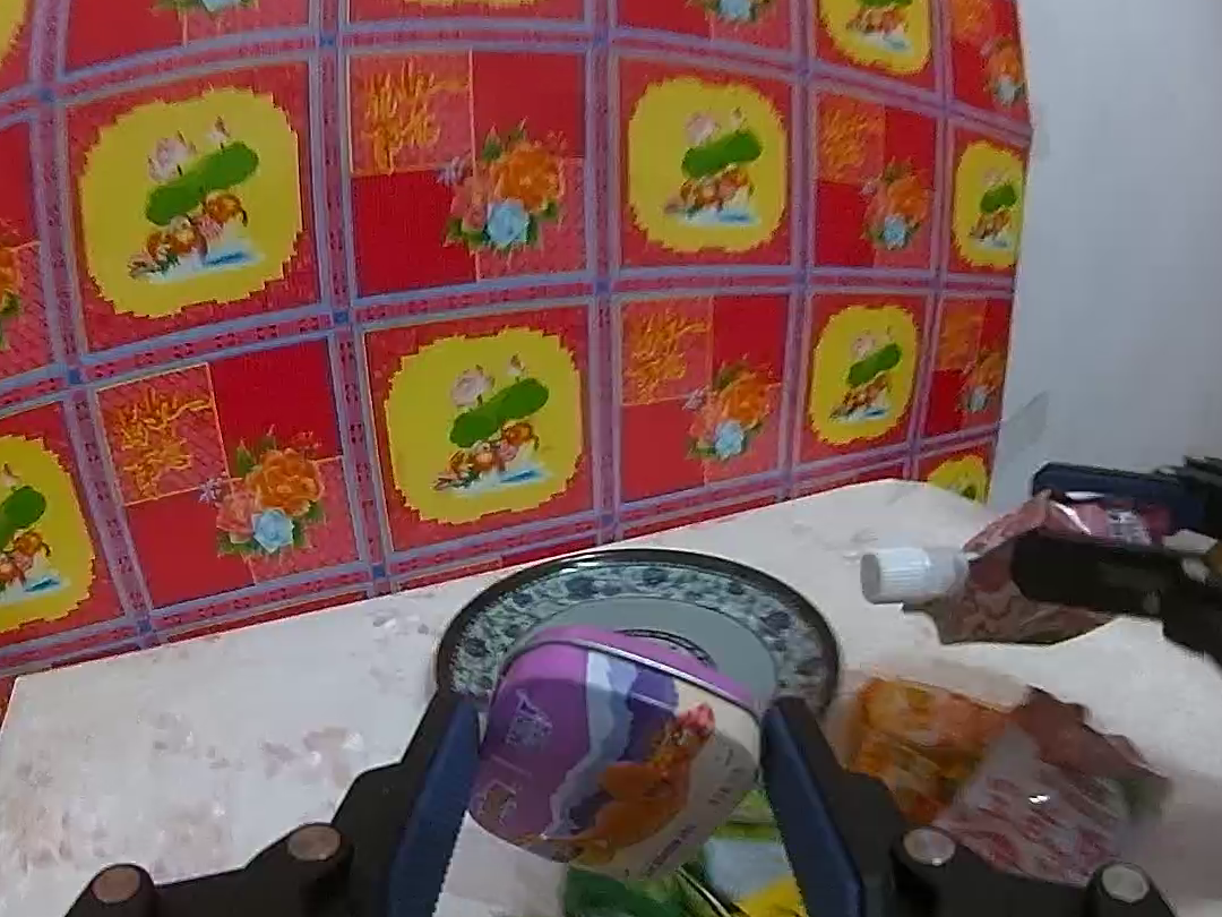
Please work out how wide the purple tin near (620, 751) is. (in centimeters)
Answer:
I'd say 4.6cm.
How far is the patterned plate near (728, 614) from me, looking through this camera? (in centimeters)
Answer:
Roughly 34.2cm.
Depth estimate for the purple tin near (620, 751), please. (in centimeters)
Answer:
10.9cm or so.
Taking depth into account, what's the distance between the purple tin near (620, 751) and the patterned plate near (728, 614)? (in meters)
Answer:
Close to 0.240m.
